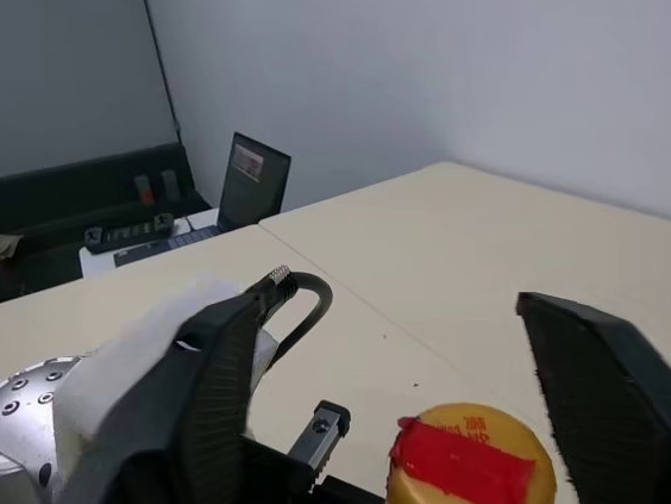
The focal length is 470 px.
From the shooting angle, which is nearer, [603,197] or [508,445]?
[508,445]

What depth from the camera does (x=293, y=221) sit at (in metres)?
0.710

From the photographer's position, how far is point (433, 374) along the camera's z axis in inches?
14.71

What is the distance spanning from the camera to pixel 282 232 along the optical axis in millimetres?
673

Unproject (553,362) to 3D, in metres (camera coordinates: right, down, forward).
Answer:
(0.042, 0.021, 0.087)

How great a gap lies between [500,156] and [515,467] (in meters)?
0.758

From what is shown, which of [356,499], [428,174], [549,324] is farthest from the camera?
[428,174]

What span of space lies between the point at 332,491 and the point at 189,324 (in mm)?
103

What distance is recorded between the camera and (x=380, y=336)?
16.80 inches

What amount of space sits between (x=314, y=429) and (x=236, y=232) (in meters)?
0.536

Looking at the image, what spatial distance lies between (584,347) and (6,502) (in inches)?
7.38

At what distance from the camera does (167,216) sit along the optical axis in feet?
3.444

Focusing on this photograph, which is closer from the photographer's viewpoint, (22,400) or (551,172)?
(22,400)

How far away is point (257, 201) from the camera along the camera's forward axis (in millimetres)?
916

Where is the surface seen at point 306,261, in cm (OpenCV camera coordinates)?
(-3.5, 1.2, 58.4)

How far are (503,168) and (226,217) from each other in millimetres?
566

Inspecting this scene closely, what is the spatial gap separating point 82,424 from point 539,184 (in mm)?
748

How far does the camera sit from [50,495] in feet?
0.505

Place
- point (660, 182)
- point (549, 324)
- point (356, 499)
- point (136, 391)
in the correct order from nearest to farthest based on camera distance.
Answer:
point (136, 391) → point (549, 324) → point (356, 499) → point (660, 182)

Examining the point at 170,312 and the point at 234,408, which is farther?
the point at 170,312

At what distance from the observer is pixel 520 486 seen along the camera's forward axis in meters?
0.085

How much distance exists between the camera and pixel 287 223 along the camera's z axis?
703mm

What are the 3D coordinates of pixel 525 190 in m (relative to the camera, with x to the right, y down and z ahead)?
(0.287, -0.093, 0.701)
